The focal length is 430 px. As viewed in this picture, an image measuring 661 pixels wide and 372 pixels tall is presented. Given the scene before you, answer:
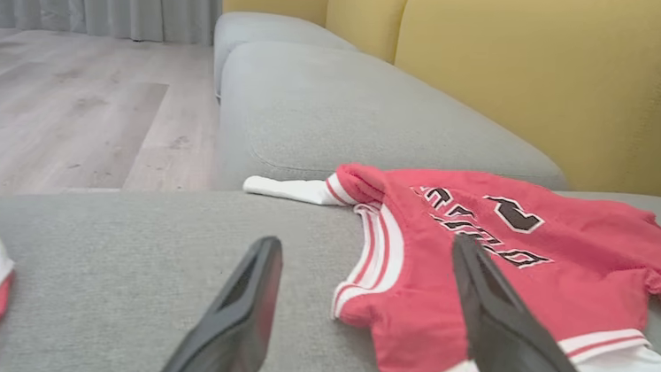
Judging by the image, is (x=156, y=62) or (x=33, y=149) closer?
(x=33, y=149)

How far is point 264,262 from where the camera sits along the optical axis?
93 millimetres

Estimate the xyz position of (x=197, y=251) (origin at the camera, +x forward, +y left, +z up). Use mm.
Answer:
(293, 88, -44)

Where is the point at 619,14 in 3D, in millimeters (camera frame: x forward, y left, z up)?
(691, -480, 286)

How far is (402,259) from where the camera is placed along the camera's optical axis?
0.894ft

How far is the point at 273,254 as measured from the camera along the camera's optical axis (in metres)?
0.098

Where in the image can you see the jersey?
[504, 267]

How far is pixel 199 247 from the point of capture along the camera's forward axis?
297mm

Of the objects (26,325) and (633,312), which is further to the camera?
(633,312)

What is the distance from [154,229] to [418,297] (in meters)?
0.194

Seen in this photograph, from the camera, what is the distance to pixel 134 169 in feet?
4.196

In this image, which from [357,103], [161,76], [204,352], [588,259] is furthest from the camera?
[161,76]

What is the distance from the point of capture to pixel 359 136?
654 mm

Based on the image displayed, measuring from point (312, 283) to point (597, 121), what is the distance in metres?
0.663

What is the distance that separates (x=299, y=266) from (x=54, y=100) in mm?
1867

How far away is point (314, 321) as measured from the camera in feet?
0.778

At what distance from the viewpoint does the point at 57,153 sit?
1332 millimetres

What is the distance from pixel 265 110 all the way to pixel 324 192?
402 mm
